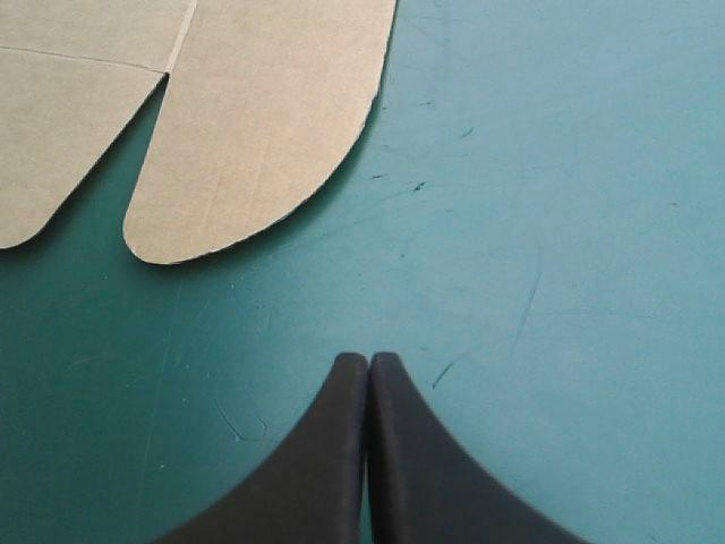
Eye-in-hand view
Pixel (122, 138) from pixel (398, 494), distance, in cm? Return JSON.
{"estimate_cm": 22.1}
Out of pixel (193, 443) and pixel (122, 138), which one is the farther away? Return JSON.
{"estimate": "pixel (122, 138)"}
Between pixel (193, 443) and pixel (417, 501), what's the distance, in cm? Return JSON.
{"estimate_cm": 15.2}
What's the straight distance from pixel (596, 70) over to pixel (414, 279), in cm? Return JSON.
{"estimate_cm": 12.5}
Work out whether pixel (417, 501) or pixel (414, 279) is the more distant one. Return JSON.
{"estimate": "pixel (414, 279)"}
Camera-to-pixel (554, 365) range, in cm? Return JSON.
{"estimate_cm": 19.9}
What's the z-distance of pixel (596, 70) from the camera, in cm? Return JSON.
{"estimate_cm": 24.5}
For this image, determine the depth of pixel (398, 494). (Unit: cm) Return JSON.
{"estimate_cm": 7.0}
